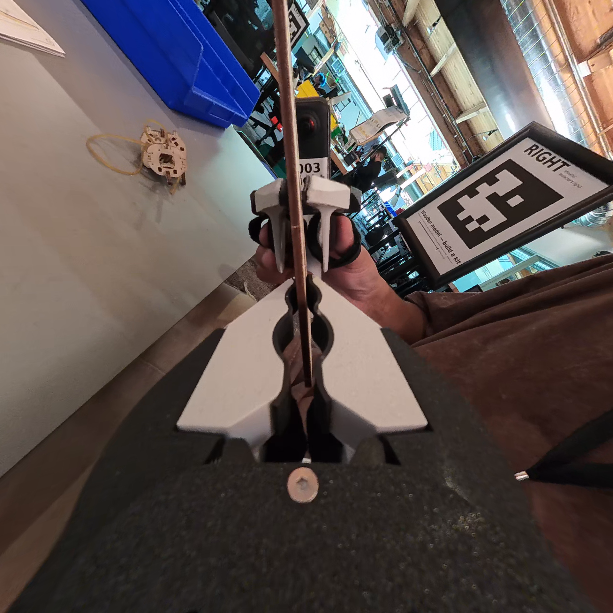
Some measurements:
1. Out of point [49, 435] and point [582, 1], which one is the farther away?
Point [582, 1].
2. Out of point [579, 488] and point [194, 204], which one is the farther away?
Point [194, 204].
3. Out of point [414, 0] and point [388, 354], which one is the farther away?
Point [414, 0].
